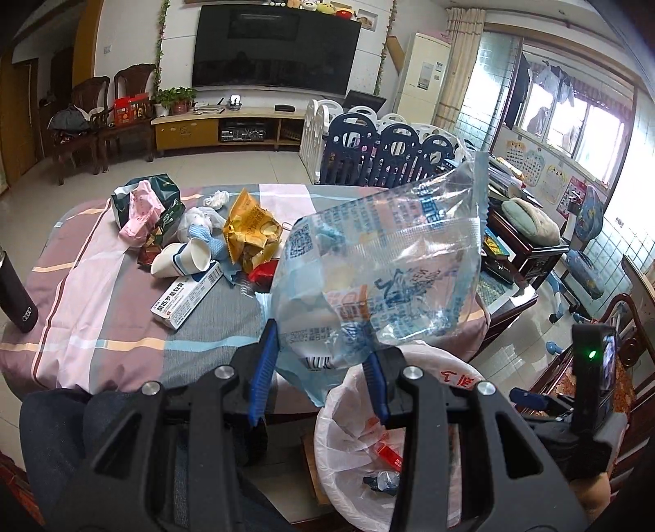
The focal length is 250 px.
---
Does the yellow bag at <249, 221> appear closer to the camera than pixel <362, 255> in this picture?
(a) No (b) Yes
(a)
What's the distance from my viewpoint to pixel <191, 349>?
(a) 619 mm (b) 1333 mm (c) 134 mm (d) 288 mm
(d)
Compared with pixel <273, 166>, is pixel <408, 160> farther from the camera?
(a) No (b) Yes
(a)
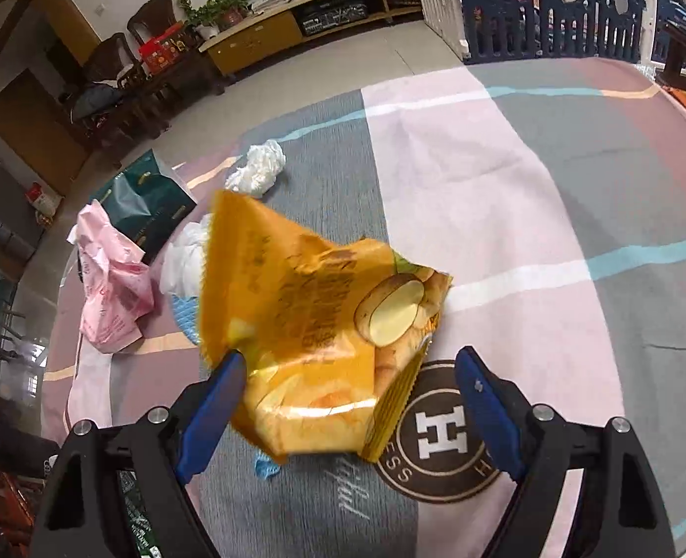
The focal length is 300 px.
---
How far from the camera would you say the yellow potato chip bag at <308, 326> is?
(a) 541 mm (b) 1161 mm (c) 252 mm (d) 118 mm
(d)
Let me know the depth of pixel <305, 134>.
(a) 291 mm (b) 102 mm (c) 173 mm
(a)
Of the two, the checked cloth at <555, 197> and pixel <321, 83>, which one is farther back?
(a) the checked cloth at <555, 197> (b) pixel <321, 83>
(b)
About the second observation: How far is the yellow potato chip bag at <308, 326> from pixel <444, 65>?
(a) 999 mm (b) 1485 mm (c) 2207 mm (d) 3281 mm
(b)
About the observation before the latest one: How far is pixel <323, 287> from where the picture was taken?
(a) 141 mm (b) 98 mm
(b)
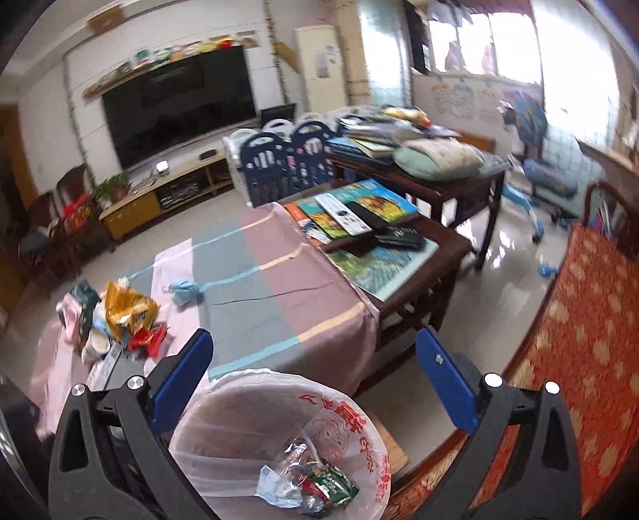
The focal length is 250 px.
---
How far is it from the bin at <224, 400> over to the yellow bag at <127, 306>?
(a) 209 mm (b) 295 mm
(b)
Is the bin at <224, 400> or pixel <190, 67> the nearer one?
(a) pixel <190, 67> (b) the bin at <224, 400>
(b)
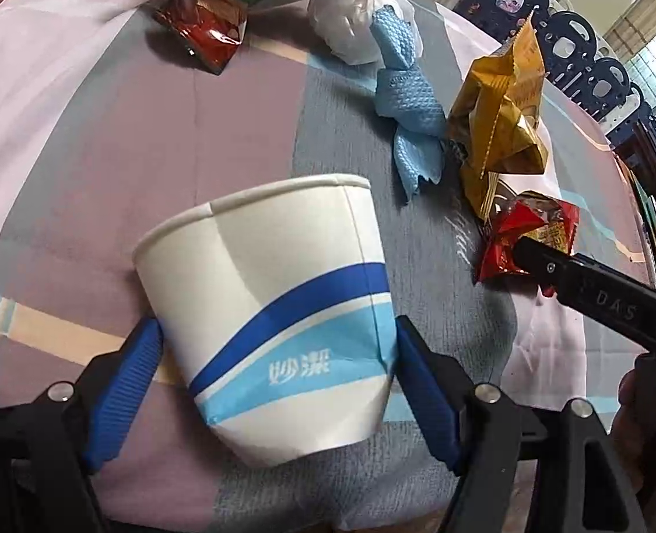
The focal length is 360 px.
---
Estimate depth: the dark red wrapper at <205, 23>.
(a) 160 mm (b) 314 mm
(a)
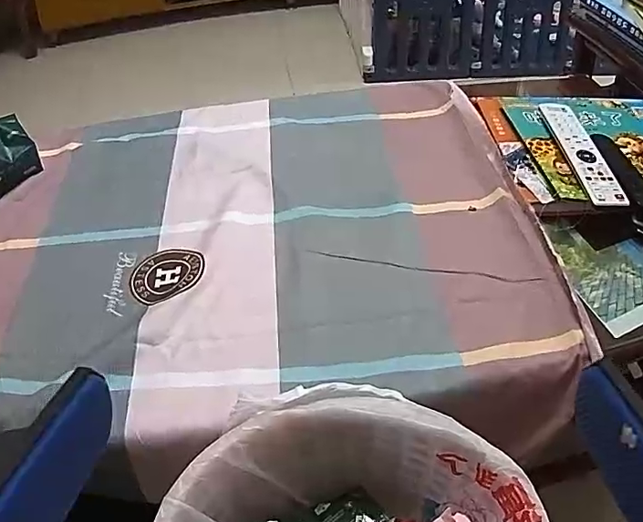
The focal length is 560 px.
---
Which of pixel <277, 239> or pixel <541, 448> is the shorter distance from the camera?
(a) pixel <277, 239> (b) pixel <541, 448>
(b)
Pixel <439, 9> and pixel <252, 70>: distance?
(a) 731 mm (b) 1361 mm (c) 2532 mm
(a)
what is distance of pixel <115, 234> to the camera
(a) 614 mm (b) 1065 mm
(a)
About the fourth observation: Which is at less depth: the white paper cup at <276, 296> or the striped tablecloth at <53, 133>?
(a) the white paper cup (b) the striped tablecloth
(a)
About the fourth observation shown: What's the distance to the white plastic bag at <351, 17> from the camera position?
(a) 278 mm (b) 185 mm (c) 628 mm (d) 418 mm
(b)
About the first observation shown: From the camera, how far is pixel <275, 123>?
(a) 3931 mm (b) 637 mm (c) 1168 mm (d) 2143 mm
(d)
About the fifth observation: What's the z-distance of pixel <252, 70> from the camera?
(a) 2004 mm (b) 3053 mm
(a)
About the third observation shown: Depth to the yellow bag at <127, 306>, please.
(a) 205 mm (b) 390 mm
(b)
